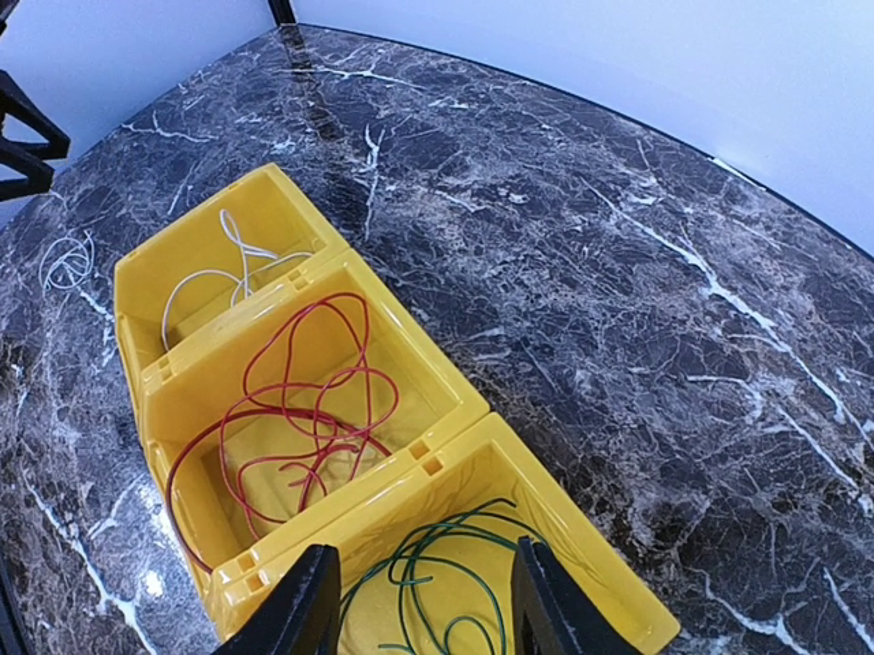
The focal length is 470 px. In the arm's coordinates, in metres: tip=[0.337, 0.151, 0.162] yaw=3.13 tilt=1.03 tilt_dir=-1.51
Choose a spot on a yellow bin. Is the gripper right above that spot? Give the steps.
Yellow bin: pixel (486, 464)
Spot straight below the gripper: (461, 586)
Gap right in the image ≈ 0.015 m
Gap up in the image ≈ 0.050 m
Image right, in the arm's axes = (cos(yaw), sin(yaw)) = (cos(3.13), sin(3.13)) = (-1.000, 0.012)
Image up, in the arm's axes = (-sin(yaw), cos(yaw)) = (-0.012, -1.000)
Move = gap right · image right + gap up · image up = 0.015 · (-1.000, 0.012) + 0.050 · (-0.012, -1.000) = (-0.016, -0.050) m
New position = tip + move = (0.337, 0.151) + (-0.016, -0.050) = (0.321, 0.101) m
Distance to move = √((-0.016)² + (-0.050)²) = 0.052 m
Lined up (within 0.02 m)? 0.052 ≥ 0.02, so no
